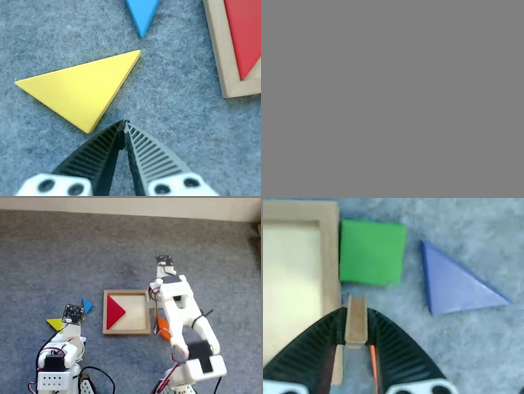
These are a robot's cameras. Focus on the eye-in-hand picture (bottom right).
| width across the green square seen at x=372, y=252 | 3.6cm |
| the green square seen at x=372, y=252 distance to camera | 12.9cm |
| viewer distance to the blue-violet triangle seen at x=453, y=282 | 13.9cm |
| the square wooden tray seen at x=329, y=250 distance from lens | 12.9cm |
